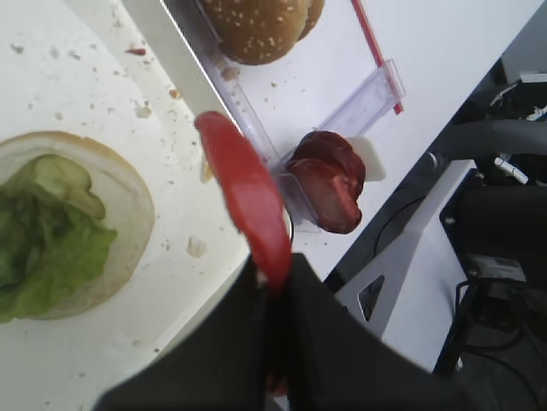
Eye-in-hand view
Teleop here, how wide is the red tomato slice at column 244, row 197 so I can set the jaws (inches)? 0.5 in
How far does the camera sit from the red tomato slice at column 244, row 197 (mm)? 94 mm
